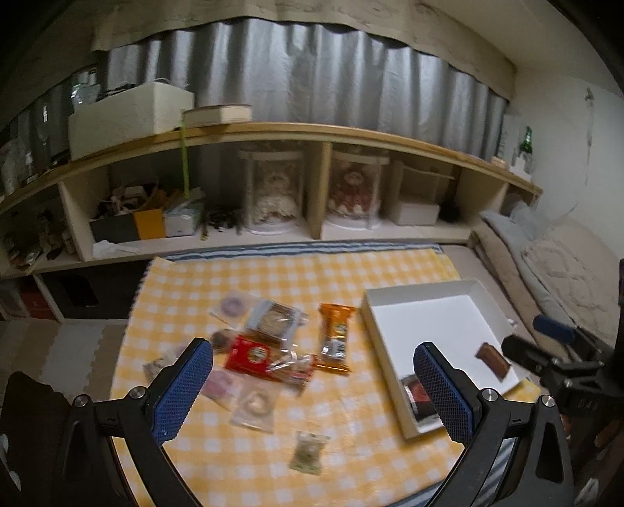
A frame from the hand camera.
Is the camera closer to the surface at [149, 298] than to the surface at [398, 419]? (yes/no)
No
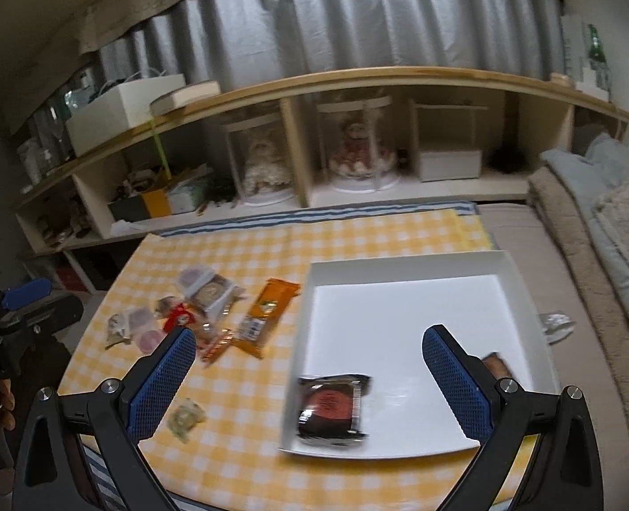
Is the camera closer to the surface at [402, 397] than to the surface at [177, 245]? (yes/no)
Yes
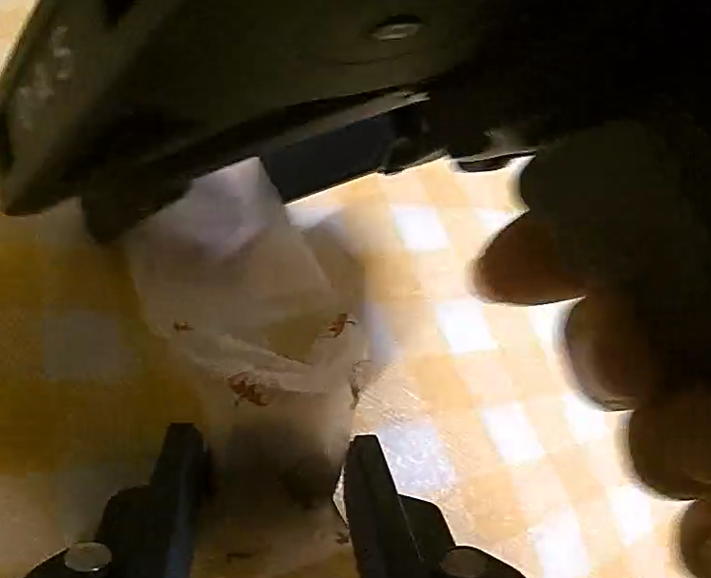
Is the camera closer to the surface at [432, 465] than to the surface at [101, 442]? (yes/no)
No
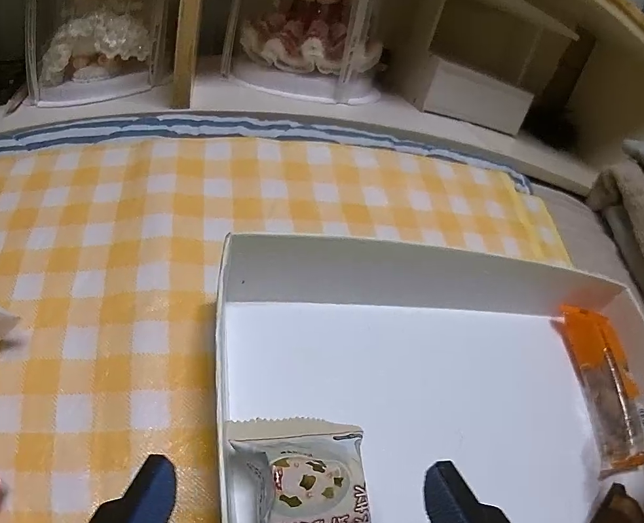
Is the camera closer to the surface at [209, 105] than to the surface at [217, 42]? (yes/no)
Yes
